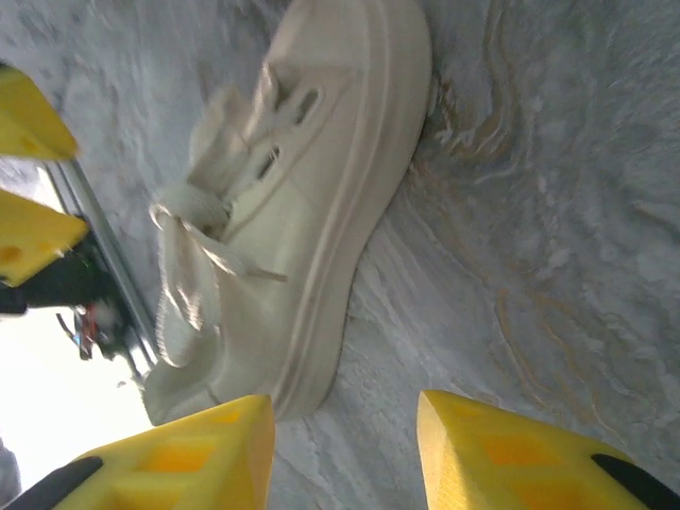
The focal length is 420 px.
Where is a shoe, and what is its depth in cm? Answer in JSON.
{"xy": [268, 223], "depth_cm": 18.9}
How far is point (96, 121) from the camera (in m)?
0.50
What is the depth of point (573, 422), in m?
0.16
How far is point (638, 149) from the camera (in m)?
0.15
